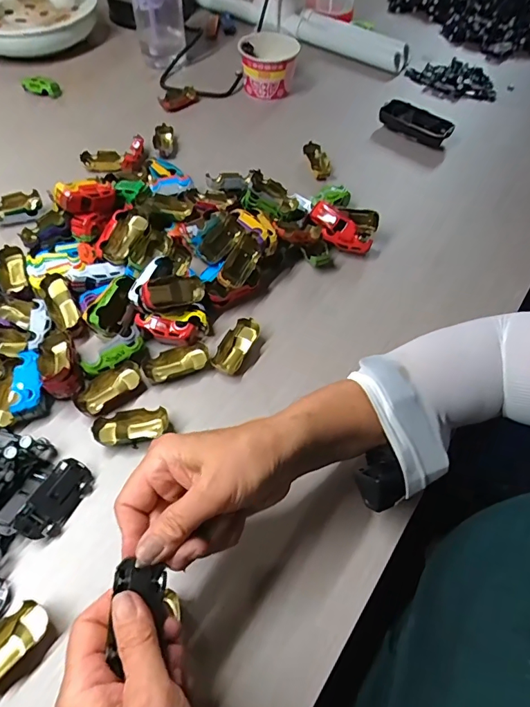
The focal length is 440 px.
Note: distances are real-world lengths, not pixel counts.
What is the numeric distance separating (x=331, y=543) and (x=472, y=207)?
0.563 m

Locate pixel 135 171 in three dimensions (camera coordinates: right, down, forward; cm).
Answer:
(-17.2, -24.2, 59.4)

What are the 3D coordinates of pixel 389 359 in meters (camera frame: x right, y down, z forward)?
(0.098, 0.005, 0.350)

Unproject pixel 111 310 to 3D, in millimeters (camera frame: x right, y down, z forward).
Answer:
(-155, -43, 447)

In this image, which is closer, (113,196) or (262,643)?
(262,643)

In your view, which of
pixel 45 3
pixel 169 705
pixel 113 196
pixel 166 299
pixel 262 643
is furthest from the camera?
pixel 45 3

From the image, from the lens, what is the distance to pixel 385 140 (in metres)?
0.628

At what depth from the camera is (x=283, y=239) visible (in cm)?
51.3

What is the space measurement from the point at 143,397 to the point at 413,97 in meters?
0.562

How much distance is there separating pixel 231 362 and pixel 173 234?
0.583 feet

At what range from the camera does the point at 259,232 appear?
491 millimetres

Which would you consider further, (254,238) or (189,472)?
(254,238)

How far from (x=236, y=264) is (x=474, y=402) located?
27.8 cm

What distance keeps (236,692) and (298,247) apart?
1.383 feet

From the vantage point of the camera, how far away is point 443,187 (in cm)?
65.3

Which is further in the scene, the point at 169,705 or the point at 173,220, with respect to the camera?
the point at 173,220

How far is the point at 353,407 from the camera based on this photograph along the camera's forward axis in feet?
1.057

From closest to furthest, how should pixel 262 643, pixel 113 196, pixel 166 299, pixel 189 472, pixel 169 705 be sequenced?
pixel 169 705, pixel 189 472, pixel 262 643, pixel 166 299, pixel 113 196

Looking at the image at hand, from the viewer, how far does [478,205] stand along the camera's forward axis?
68.0cm

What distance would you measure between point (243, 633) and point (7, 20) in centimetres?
101.3

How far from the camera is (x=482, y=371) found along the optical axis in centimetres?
34.8

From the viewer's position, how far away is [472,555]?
25.3cm

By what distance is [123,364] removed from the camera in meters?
0.435
